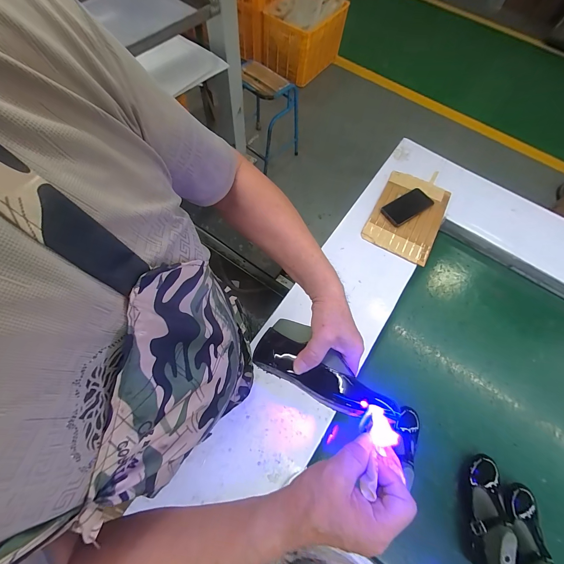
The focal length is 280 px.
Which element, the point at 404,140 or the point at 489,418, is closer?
the point at 489,418

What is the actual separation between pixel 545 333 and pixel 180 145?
3.302 ft

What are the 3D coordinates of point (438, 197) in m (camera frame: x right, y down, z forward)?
(0.498, -0.270, 0.892)

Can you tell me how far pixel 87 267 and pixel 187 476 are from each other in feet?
1.802

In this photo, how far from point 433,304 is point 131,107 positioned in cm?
84.2

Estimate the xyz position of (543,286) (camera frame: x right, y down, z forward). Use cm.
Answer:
(78.5, 1.5, 83.8)

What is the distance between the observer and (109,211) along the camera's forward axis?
181 mm

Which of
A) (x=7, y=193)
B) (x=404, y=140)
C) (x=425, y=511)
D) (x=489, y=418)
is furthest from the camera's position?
(x=404, y=140)

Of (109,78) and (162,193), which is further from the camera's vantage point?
(162,193)

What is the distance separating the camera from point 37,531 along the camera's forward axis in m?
0.187

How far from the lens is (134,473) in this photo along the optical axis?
243 mm

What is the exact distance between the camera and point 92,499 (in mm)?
211

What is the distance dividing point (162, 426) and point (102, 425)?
77 millimetres

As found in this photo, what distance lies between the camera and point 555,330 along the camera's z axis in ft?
2.539

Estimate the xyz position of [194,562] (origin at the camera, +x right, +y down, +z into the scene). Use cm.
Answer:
(-7.9, 25.4, 25.3)

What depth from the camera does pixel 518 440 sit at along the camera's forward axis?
673 millimetres

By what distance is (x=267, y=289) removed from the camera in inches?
59.38

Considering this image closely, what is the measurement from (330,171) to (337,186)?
0.172m

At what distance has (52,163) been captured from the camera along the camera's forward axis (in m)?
0.159

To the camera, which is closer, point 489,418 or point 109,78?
point 109,78

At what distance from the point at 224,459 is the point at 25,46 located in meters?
0.643

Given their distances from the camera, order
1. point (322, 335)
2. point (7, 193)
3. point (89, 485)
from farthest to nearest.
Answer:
point (322, 335), point (89, 485), point (7, 193)

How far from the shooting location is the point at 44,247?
15.2 cm
